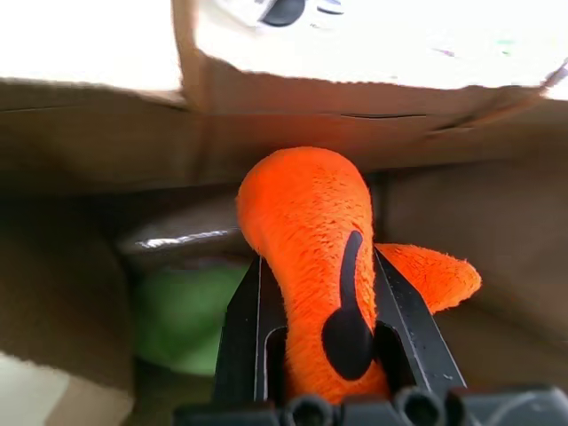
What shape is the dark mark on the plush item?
It is a rounded teardrop blob with a long, thin stem.
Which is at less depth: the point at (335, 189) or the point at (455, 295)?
The point at (335, 189) is the nearer one.
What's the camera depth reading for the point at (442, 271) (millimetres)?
It's about 107 mm away.
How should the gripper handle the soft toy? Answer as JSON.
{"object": "soft toy", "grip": "gentle but firm", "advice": "Squeeze just enough to hold it and lift it straight up, clear of the box edges."}
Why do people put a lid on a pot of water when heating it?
A lid traps heat and steam, so the water boils sooner and uses less energy.
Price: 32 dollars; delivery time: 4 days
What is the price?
32 dollars
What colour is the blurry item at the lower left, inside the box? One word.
Green
